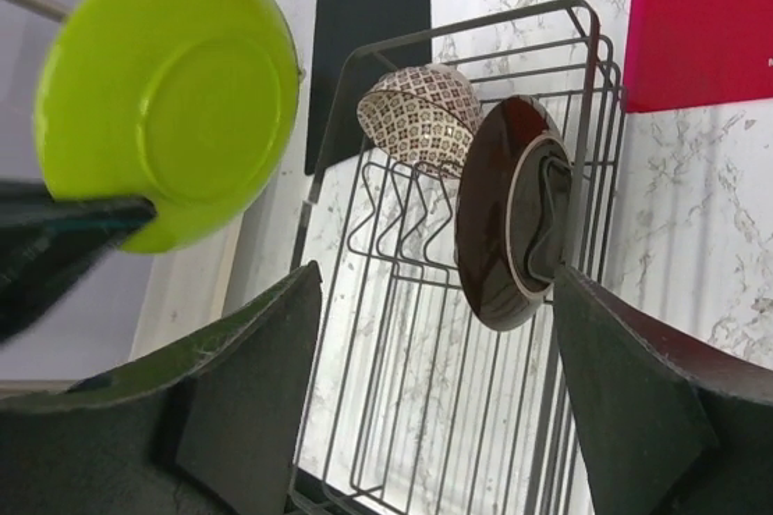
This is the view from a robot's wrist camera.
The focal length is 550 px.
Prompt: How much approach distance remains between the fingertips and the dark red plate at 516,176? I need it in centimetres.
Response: About 14.0 cm.

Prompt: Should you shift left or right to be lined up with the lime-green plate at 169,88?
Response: Left, that's it.

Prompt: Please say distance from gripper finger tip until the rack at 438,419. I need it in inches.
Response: 14.3 in from the fingertips.

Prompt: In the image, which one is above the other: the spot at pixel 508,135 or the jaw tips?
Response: In the image, the spot at pixel 508,135 is above the jaw tips.

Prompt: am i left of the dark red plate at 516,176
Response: Yes.

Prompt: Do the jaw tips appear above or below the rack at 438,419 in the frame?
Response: In the frame, the jaw tips are above the rack at 438,419.

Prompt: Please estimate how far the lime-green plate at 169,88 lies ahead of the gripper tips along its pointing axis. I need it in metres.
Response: 0.108 m more.

